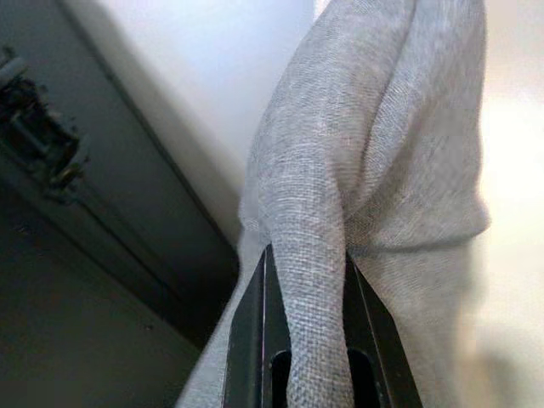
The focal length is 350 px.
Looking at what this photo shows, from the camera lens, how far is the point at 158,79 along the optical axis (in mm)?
578

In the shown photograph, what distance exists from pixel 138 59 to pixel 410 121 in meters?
0.558

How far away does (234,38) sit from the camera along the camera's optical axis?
19.57 inches

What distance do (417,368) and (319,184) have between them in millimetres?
66

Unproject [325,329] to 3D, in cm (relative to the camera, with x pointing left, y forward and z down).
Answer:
(-1.0, 6.5, 2.4)

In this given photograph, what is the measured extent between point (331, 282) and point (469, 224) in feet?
0.283

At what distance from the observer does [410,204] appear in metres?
0.110

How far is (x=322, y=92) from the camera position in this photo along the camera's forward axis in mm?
97

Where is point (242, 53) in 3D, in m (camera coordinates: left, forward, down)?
(0.045, 0.509, -0.216)

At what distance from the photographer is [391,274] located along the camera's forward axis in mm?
109

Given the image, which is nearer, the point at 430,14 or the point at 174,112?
the point at 430,14

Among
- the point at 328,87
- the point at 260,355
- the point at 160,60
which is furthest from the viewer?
the point at 160,60

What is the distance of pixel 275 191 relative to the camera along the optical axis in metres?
0.081

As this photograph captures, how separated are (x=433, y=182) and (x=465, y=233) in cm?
2.8

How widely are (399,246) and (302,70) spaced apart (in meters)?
0.063

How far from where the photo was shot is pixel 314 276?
0.068 meters

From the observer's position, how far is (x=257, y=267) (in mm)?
75

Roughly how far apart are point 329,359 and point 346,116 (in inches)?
2.35

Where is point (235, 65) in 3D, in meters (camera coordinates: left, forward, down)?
(0.057, 0.530, -0.207)

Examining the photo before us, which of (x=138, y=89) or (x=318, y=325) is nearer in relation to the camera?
(x=318, y=325)

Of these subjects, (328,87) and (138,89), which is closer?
(328,87)

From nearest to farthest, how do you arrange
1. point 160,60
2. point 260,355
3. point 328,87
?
point 260,355 < point 328,87 < point 160,60

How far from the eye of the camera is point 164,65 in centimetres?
55.7
